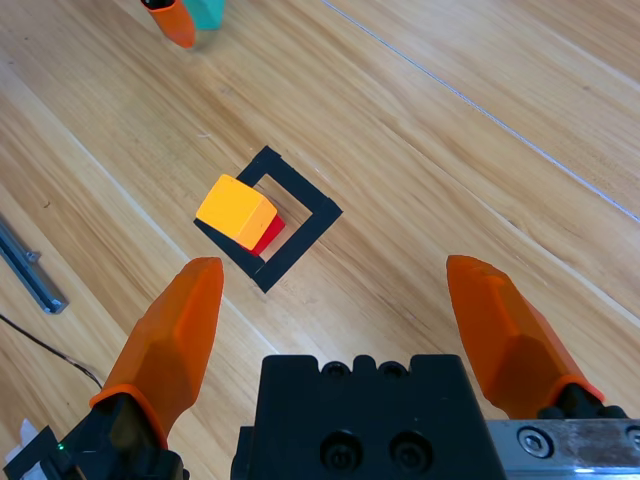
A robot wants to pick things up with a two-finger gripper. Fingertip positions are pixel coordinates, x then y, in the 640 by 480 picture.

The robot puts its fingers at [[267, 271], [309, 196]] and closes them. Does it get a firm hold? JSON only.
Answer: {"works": false, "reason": "misses"}

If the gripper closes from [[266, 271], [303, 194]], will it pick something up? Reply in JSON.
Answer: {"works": false, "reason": "slips"}

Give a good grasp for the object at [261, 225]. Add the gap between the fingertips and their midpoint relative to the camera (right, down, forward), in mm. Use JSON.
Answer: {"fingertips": [[238, 175], [245, 263]], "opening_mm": 74, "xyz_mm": [-62, -24, 314]}

